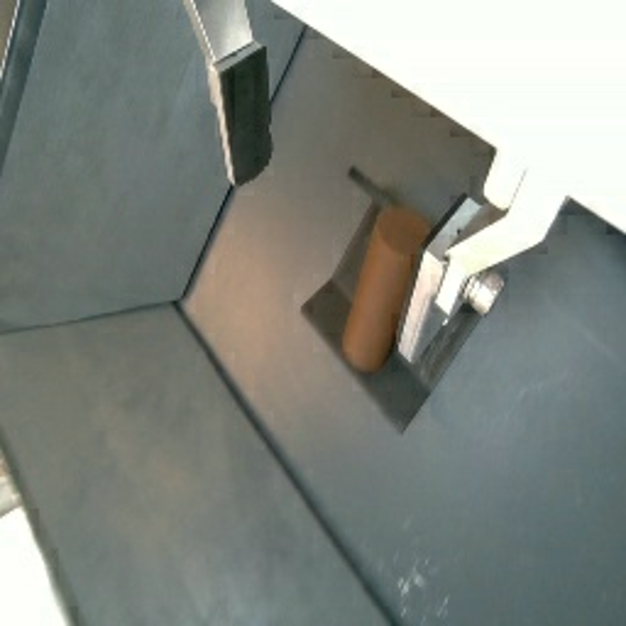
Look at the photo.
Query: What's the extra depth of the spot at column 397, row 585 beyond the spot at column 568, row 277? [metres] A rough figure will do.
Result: about 0.07 meters
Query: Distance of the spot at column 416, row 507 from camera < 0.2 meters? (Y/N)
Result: N
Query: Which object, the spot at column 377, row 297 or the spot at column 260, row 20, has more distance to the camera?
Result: the spot at column 260, row 20
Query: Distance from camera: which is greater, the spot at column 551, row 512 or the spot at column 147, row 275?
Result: the spot at column 147, row 275
